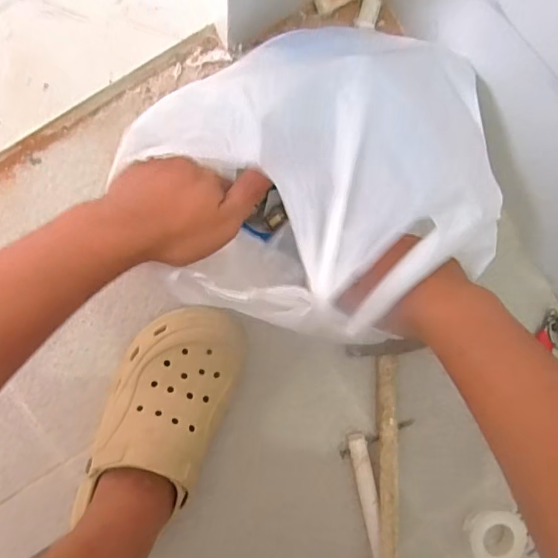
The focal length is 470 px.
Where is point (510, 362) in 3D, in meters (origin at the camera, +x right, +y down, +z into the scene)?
(0.141, 0.050, 0.288)

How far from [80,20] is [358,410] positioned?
51.1 centimetres

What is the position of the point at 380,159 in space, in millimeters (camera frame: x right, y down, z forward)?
(72, -84, 333)

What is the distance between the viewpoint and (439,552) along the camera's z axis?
1.937 feet

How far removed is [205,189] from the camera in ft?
1.125

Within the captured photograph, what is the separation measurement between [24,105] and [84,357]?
266mm

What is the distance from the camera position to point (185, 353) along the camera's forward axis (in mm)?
473

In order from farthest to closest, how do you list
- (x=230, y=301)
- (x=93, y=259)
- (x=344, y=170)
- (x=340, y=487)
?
(x=340, y=487) → (x=230, y=301) → (x=344, y=170) → (x=93, y=259)

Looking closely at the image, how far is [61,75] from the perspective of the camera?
0.480 meters

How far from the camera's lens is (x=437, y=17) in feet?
1.584

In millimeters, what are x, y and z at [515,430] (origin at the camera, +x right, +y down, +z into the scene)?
(138, 89, 277)

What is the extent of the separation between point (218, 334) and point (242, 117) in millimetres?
221

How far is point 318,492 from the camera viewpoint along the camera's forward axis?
54.3 centimetres

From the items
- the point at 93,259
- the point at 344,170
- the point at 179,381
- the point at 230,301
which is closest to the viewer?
the point at 93,259

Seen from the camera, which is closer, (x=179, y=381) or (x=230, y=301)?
(x=230, y=301)

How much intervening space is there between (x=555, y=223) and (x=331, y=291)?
0.306m

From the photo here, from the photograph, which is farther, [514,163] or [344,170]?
[514,163]

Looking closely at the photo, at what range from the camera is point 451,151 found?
338 millimetres

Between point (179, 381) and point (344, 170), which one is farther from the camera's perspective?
point (179, 381)

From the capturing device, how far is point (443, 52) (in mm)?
398

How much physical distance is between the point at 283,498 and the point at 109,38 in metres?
0.532

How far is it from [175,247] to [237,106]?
118 mm

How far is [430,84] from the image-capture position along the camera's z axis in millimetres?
359
